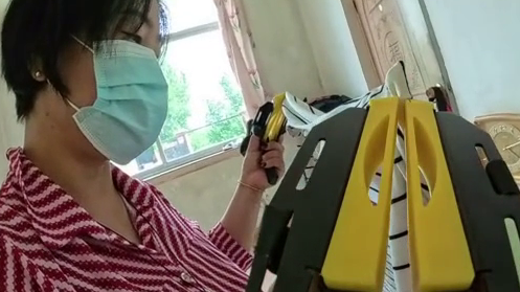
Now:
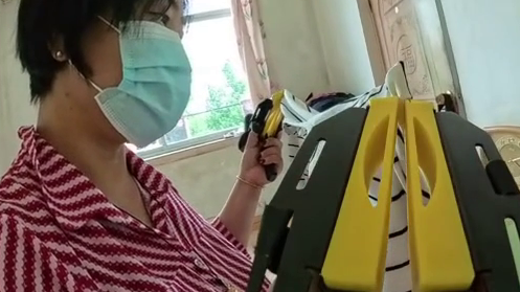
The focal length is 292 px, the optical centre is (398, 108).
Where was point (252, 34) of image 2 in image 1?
[242, 44]
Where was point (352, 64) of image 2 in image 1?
[342, 66]
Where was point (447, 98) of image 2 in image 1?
[437, 91]
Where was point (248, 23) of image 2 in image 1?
[237, 34]
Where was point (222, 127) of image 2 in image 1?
[222, 139]
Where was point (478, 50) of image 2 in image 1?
[463, 40]
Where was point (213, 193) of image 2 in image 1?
[216, 205]
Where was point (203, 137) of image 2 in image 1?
[204, 151]
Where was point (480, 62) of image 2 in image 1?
[466, 52]
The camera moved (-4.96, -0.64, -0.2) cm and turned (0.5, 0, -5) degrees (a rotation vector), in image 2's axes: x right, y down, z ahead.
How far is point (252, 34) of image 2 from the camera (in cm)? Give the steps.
In image 1: (242, 44)
Lens distortion: too large to triangulate
Estimated depth ~ 270.0 cm
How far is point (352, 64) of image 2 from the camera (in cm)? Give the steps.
In image 1: (342, 66)
Lens distortion: small
Without the rotation = (342, 66) rotated by (-0.5, 0, 5) degrees = (346, 64)
Parallax in x = 346 - 352 = -6 px, too small to triangulate
Estimated depth ~ 258.9 cm
